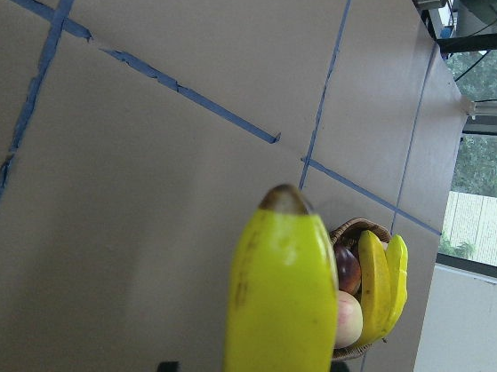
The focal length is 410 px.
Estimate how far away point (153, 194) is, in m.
0.399
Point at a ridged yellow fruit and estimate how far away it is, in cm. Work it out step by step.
Position in the image: (376, 285)
Opposite edges: (371, 343), (376, 236)
Size in pixels = √((376 − 371)² + (343 − 236)²) = 107 px
Actual size ≈ 16.1 cm
Depth = focal length × actual size / size in pixels = 410 × 16.1 / 107 = 61.7 cm
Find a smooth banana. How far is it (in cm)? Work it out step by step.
Position in the image: (397, 254)
Opposite edges: (394, 325), (397, 235)
Size in pixels = √((397 − 394)² + (325 − 235)²) = 90 px
Actual size ≈ 13.9 cm
Depth = focal length × actual size / size in pixels = 410 × 13.9 / 90 = 63.3 cm
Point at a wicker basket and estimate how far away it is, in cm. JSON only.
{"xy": [352, 229], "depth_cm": 67.7}
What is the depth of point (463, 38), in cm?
106.0
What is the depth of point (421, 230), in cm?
104.8
